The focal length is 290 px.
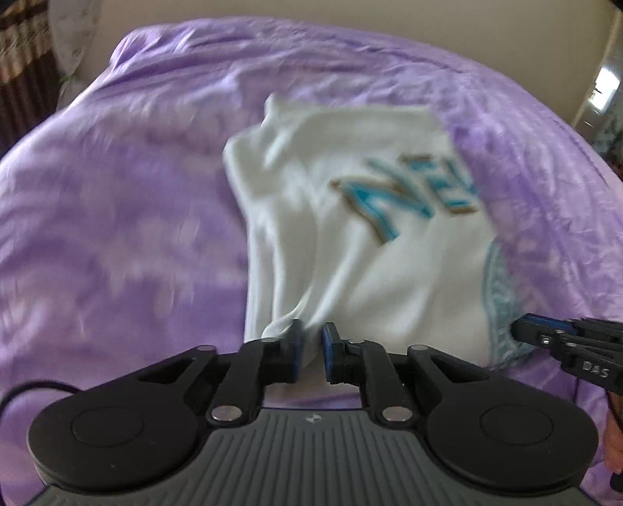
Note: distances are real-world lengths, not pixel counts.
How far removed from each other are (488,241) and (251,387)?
0.793 ft

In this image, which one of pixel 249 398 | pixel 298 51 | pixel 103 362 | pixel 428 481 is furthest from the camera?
pixel 298 51

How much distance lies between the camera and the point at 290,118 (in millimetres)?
266

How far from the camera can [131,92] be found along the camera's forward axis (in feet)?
0.925

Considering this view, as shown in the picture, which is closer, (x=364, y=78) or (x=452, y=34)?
(x=364, y=78)

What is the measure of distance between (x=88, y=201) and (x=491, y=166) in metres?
0.505

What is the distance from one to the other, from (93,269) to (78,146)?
0.143 meters

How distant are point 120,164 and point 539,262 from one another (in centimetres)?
47.3

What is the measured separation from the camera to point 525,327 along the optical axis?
0.182m

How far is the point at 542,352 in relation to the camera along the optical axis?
19.5 centimetres

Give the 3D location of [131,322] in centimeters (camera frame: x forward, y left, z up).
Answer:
(16.1, 11.8, -4.1)

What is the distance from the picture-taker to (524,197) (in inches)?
13.53

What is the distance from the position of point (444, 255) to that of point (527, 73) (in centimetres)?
244.9

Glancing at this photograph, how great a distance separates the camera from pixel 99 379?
0.130m

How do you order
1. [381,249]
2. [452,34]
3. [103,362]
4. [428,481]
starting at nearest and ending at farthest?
1. [428,481]
2. [103,362]
3. [381,249]
4. [452,34]

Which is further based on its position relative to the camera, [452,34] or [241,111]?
[452,34]

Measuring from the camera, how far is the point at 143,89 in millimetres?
290

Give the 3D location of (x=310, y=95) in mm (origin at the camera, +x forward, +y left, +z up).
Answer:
(361, 0, 230)

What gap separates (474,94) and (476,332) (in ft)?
2.325

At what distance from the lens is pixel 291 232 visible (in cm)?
19.4

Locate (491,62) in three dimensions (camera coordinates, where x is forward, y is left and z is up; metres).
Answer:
(1.386, -1.277, 1.389)

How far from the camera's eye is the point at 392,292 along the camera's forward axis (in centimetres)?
17.4

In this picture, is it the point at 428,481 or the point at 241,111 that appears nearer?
the point at 428,481
